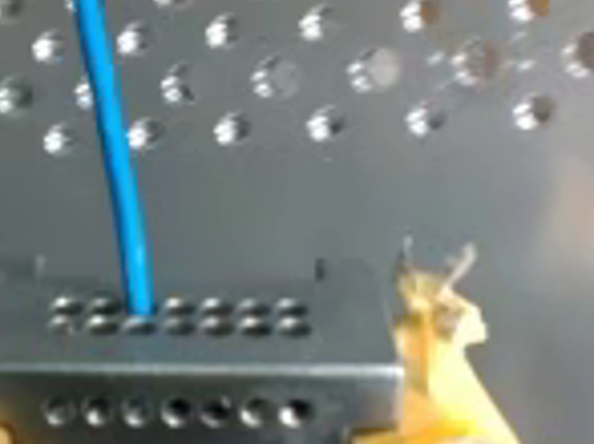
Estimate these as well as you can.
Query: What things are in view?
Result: A blue wire, a grey block with holes, a perforated panel and a yellowish piece
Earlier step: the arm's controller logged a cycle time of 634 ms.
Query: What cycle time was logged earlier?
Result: The logged cycle time was 634 ms.
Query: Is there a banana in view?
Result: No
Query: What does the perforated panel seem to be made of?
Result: Grey metal
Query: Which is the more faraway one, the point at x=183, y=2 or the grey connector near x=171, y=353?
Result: That would be the point at x=183, y=2.
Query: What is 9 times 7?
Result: 63
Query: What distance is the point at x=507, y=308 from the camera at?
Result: It's 9.6 inches away.
